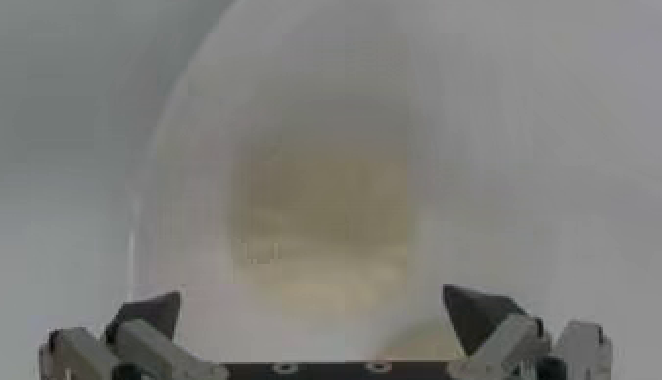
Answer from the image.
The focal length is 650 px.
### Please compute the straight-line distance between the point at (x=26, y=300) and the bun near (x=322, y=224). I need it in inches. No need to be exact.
~5 in

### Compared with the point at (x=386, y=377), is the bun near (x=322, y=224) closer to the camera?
no

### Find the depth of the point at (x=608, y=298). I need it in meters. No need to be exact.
~0.33 m

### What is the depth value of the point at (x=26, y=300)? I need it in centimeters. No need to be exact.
~26 cm

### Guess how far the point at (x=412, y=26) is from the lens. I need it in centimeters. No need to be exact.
~28 cm

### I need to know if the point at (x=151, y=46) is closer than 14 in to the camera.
yes

